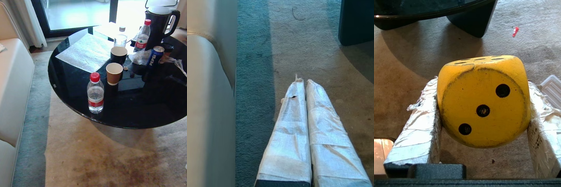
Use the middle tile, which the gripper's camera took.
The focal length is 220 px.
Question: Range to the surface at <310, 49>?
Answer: approximately 97.8 centimetres

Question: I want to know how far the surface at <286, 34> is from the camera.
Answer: approximately 102.7 centimetres

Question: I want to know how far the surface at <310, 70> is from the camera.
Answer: approximately 92.1 centimetres

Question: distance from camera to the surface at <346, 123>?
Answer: approximately 80.9 centimetres

